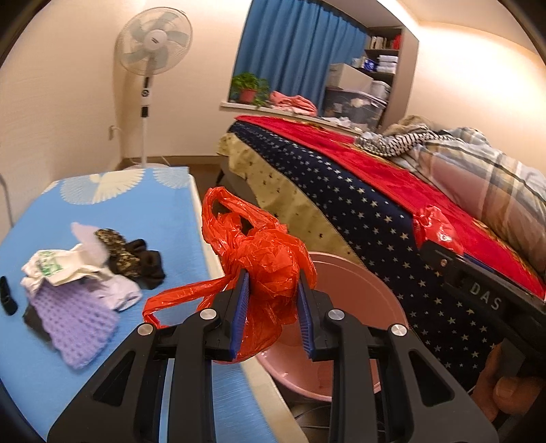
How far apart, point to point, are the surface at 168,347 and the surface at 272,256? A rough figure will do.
73 mm

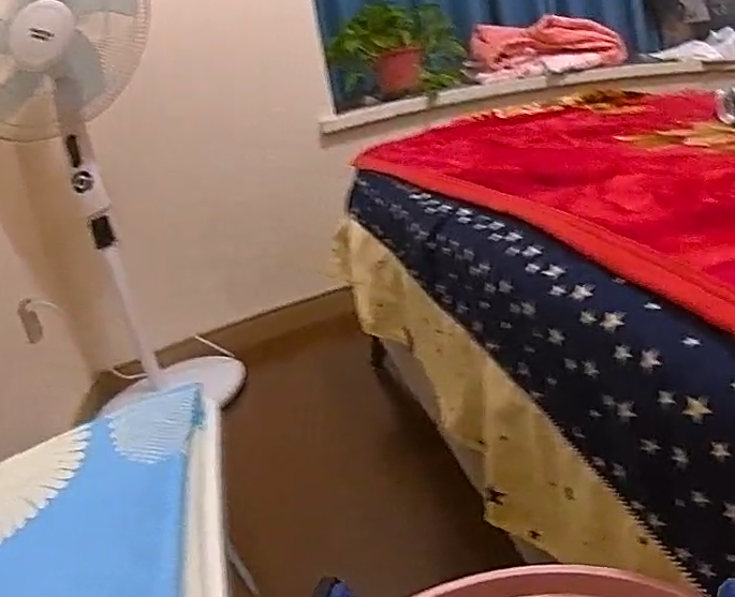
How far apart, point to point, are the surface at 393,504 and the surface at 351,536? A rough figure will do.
91 mm

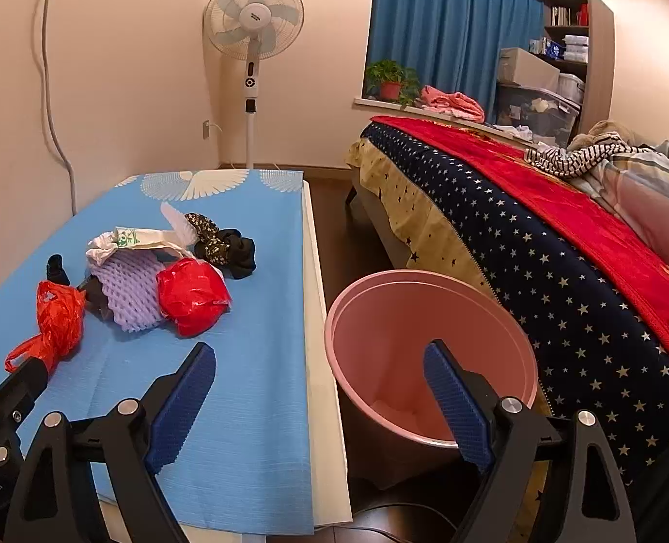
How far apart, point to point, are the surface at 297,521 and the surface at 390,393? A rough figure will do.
390 mm

